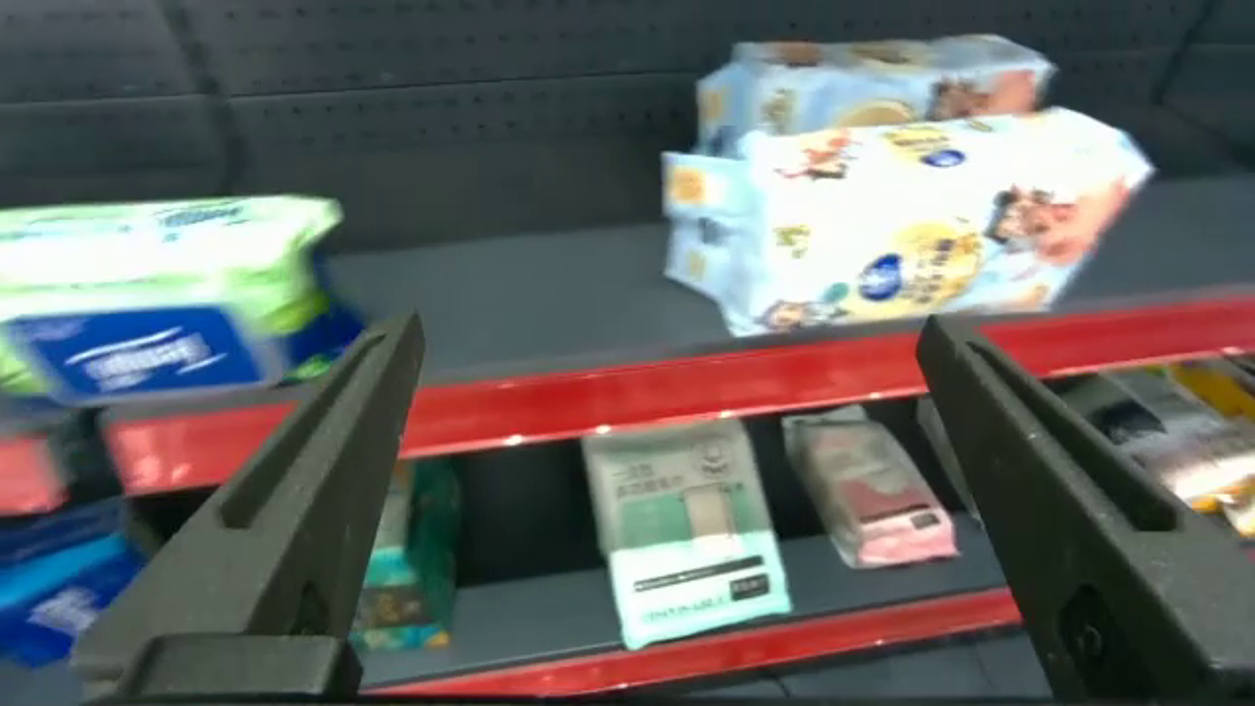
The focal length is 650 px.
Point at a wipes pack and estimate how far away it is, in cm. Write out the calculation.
Location: (687, 536)
Edges: (601, 546), (764, 506)
Span in pixels = √((764 - 601)² + (546 - 506)²) = 168 px
Real span ≈ 17.4 cm
Distance from the camera = focal length × real span / span in pixels = 650 × 17.4 / 168 = 67.3 cm
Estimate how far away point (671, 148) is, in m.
0.568
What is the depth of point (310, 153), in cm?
55.6
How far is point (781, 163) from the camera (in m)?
0.330
